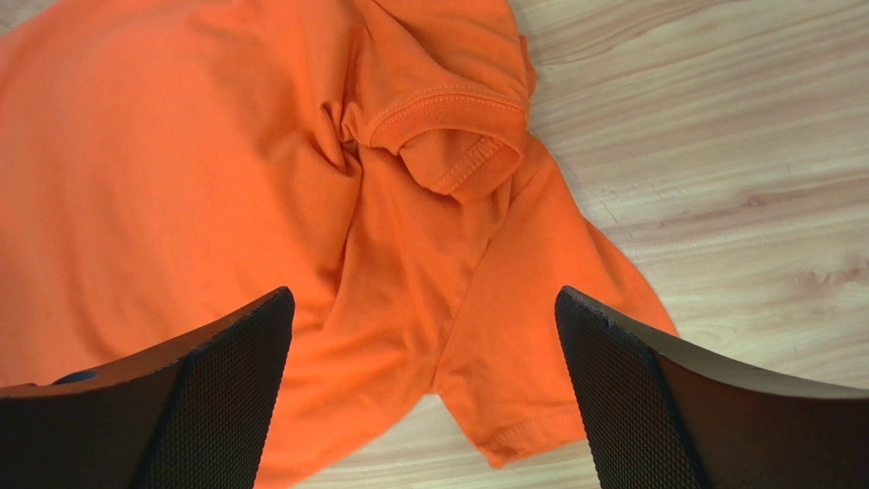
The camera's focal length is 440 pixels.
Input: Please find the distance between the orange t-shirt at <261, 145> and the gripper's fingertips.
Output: 9.3 inches
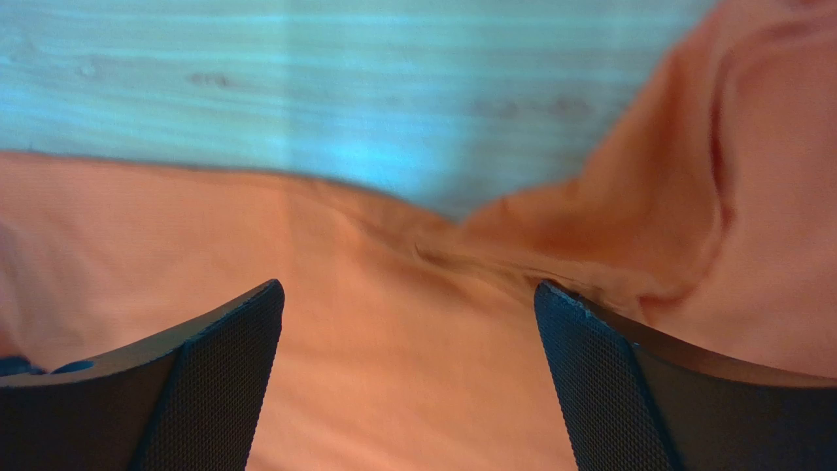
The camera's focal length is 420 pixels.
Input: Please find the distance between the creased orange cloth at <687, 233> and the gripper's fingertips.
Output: 3.7 inches
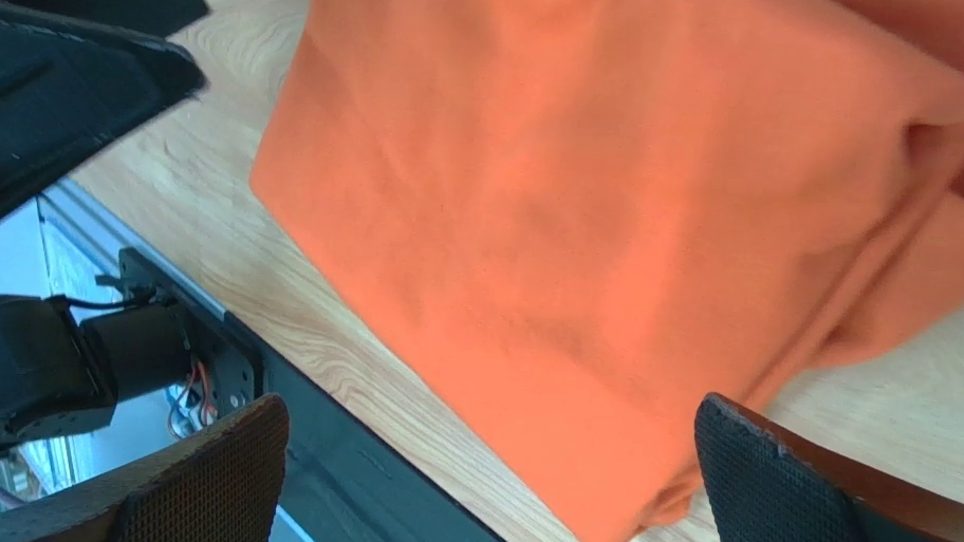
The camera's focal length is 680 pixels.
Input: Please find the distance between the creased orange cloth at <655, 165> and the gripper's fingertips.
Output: 3.4 inches
